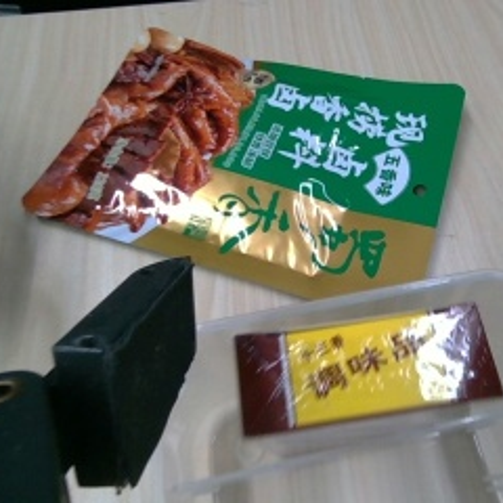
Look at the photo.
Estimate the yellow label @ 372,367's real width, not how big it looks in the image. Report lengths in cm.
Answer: About 2.1 cm
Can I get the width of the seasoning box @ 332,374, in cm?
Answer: About 2.1 cm
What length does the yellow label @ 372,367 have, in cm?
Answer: About 3.6 cm
